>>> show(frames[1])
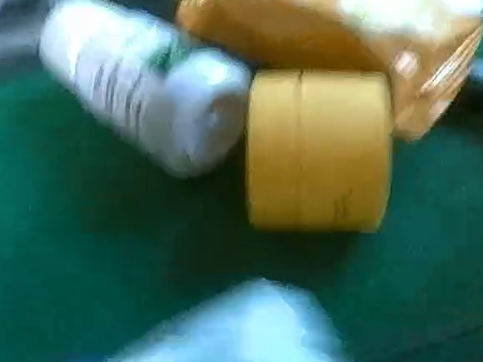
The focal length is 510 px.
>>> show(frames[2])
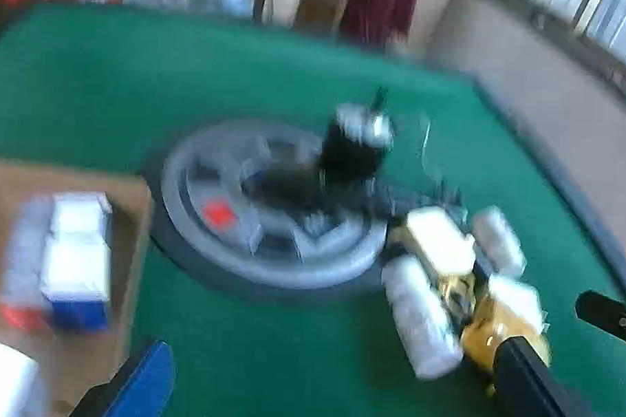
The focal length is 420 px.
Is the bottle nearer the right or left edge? right
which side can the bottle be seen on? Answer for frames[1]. left
